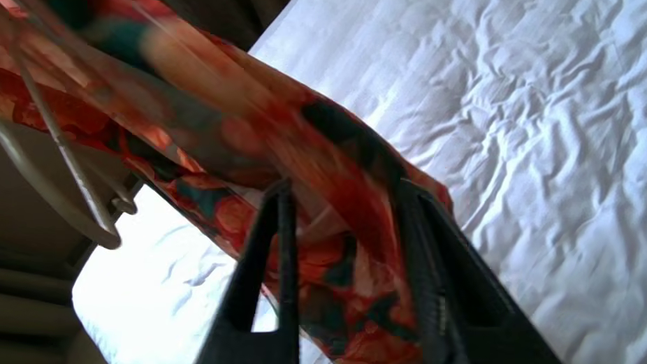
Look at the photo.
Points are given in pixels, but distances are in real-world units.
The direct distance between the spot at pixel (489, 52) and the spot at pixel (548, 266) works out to 36.4 cm.
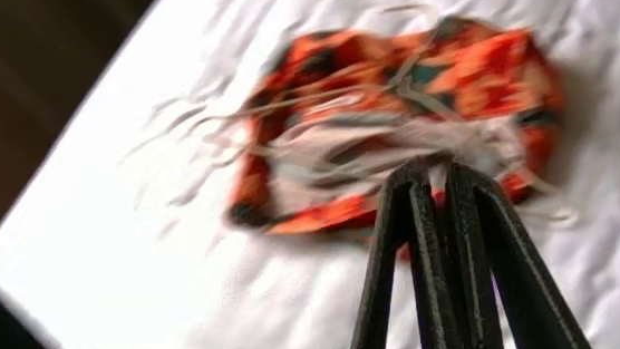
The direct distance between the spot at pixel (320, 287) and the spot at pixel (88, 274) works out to 29.1 cm.
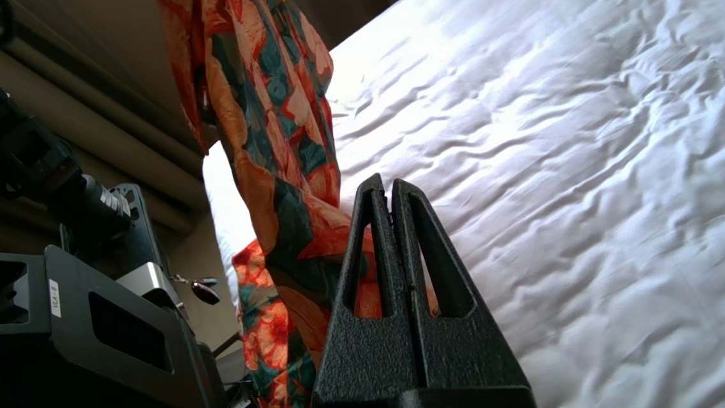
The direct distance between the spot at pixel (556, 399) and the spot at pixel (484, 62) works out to 52.6 cm.
